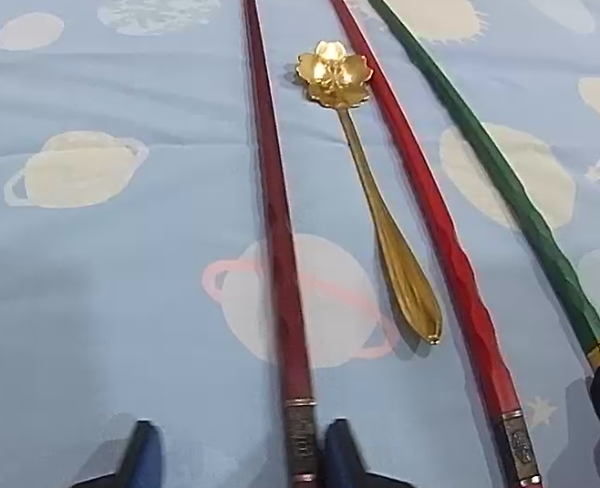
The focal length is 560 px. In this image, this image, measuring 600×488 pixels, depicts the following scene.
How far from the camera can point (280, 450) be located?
0.411 feet

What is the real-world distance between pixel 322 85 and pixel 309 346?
0.098 metres

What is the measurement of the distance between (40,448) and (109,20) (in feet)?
0.567

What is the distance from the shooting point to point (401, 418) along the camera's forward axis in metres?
0.134

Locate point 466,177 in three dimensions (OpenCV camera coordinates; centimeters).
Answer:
(5.7, -2.3, 18.5)

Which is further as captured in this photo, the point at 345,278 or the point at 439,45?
the point at 439,45

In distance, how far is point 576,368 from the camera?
0.149 m

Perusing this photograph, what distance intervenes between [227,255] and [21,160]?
3.00 inches

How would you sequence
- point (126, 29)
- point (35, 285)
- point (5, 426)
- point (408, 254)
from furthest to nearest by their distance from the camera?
point (126, 29) → point (408, 254) → point (35, 285) → point (5, 426)

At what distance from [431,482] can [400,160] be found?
10.5cm

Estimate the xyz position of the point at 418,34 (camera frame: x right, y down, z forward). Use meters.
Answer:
(0.053, -0.092, 0.232)

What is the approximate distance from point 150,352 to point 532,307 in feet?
0.364

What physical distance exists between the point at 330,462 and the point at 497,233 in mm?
98

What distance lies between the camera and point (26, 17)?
0.209 m

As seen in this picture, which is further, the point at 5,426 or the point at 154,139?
the point at 154,139

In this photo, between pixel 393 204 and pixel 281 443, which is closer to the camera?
pixel 281 443

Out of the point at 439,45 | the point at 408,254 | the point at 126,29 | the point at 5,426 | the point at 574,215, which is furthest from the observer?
the point at 439,45

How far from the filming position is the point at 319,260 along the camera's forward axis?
15.7 cm

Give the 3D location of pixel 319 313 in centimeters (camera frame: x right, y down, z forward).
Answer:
(0.5, 1.8, 14.7)

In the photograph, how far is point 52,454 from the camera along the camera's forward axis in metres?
0.115

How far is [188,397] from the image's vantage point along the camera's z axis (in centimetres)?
12.9

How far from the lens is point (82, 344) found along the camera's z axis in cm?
13.2

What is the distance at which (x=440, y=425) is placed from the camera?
5.27 inches
